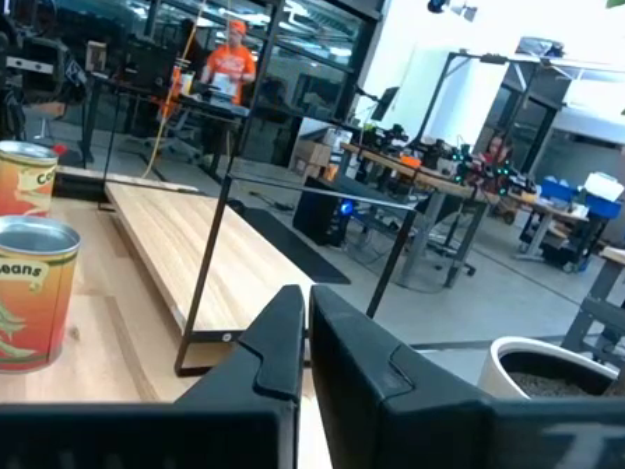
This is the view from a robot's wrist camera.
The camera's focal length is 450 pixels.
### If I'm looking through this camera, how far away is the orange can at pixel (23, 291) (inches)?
Looking through the camera, the orange can at pixel (23, 291) is about 11.6 in away.

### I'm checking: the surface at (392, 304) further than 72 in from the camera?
yep

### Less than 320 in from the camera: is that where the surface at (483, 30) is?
yep

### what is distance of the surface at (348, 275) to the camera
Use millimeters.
Along the camera's viewing axis, the surface at (348, 275) is 3204 mm out.

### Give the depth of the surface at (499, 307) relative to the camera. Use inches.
The distance between the lens and the surface at (499, 307) is 141.7 in.

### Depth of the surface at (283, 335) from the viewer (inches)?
Along the camera's viewing axis, the surface at (283, 335) is 3.1 in out.

